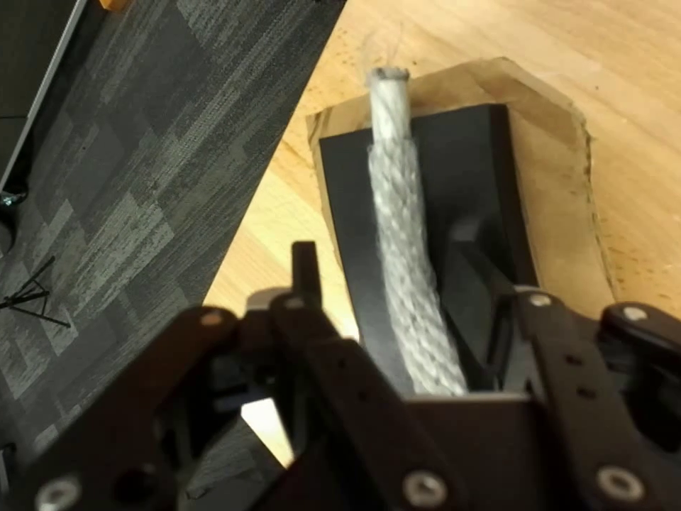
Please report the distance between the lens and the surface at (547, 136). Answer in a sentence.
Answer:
Measured from the camera, the surface at (547, 136) is 0.175m away.
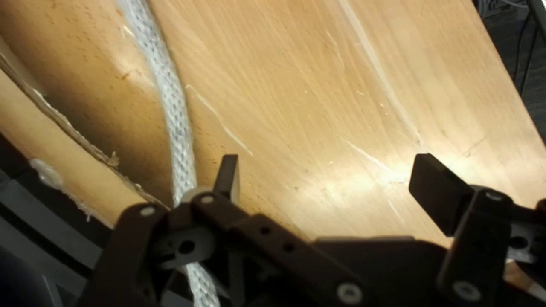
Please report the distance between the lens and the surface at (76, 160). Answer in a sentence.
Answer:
Measured from the camera, the surface at (76, 160) is 0.227m away.
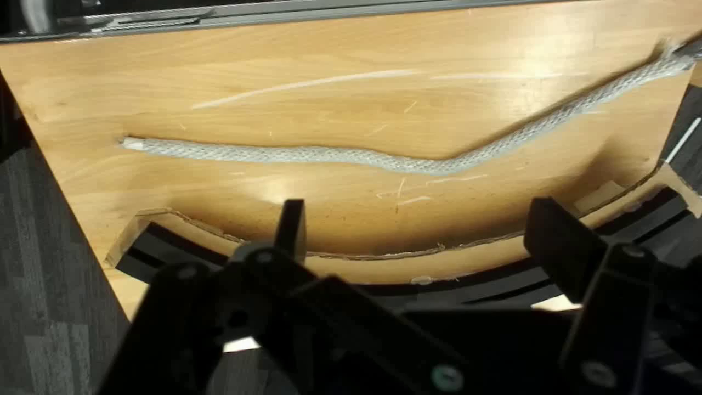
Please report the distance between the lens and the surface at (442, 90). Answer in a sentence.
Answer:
Measured from the camera, the surface at (442, 90) is 0.428m away.
